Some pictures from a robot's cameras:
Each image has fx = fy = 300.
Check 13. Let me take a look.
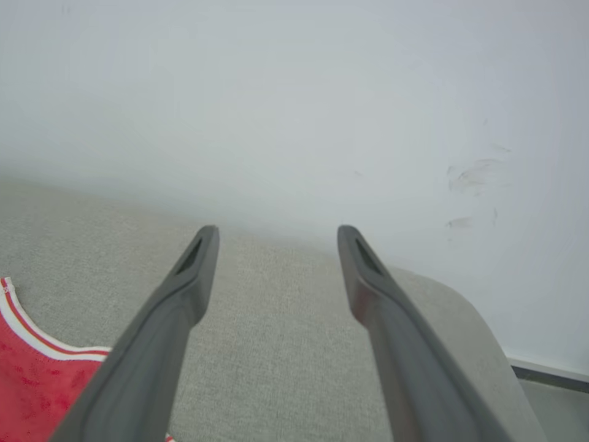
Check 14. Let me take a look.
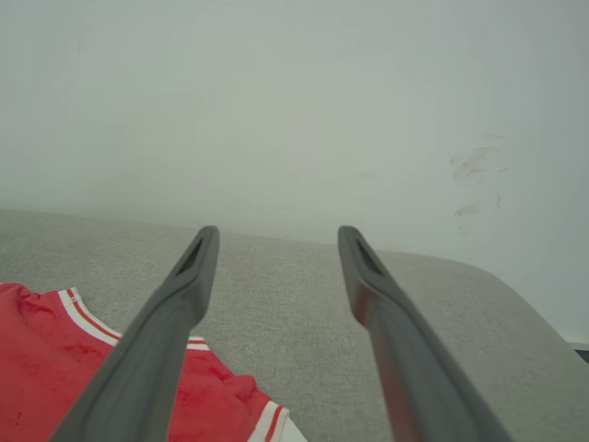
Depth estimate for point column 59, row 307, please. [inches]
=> 10.1in
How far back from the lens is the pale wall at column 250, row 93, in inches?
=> 21.0in
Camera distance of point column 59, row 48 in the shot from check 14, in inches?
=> 20.0in
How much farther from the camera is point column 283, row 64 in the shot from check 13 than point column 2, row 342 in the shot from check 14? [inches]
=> 10.4in
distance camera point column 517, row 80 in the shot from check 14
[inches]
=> 20.5in
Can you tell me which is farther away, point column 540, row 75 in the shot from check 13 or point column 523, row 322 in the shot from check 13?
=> point column 523, row 322 in the shot from check 13
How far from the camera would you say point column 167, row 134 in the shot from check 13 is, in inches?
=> 21.9in
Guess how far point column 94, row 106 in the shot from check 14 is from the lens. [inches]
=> 21.6in
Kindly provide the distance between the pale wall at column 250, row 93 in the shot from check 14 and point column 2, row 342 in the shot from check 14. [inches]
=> 19.1in
